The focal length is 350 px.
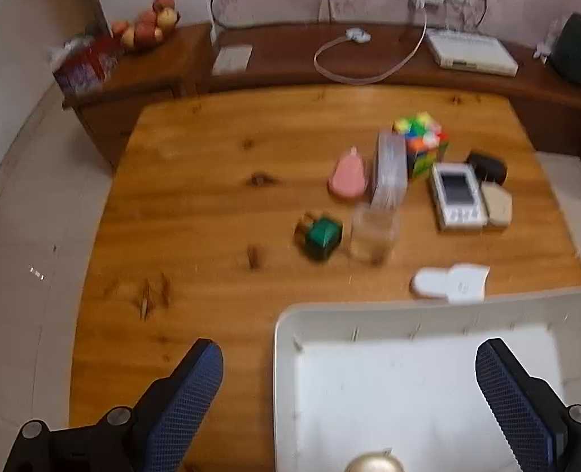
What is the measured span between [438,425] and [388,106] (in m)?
0.436

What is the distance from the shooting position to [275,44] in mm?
1133

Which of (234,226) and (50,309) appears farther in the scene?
(50,309)

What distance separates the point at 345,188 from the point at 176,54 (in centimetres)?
90.3

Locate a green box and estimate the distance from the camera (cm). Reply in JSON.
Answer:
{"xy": [320, 238], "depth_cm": 34.1}

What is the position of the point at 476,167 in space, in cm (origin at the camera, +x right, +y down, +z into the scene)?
(23.7, -9.1, 39.7)

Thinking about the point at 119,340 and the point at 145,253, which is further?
the point at 145,253

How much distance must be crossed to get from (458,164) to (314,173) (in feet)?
0.644

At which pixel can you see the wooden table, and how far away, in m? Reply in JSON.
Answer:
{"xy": [210, 210], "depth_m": 0.416}

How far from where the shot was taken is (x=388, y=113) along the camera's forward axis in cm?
48.0

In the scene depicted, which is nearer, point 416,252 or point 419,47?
point 416,252

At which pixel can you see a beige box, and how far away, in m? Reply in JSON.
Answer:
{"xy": [496, 210], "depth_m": 0.353}

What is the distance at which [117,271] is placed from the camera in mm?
386

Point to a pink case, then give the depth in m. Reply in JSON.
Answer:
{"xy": [349, 176], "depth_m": 0.402}

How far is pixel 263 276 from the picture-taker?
1.199 ft

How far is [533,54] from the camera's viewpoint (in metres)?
1.073

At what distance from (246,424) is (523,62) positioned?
4.893 ft

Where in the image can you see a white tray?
(289, 379)

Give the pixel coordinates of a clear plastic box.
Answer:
(388,176)

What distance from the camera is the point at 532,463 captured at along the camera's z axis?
5.6 centimetres

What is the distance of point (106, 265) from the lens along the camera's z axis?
1.288ft

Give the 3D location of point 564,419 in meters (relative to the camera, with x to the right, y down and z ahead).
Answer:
(0.064, 0.045, 0.055)

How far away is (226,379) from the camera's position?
314 millimetres
